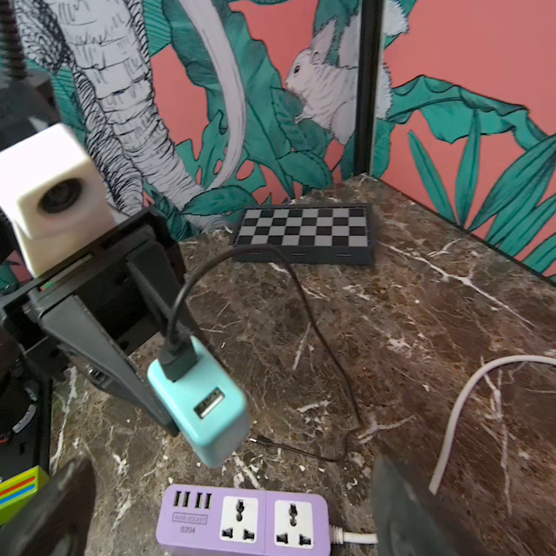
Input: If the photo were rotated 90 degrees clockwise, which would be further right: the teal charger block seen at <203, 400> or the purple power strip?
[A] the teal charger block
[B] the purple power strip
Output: [A]
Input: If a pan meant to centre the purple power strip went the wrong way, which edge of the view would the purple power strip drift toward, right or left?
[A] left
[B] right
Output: [A]
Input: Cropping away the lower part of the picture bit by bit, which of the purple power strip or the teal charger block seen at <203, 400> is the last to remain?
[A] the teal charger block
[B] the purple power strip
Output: [A]
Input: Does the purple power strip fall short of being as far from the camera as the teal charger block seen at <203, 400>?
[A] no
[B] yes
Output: [A]
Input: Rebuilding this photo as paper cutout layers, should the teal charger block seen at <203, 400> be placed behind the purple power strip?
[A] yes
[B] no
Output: [B]
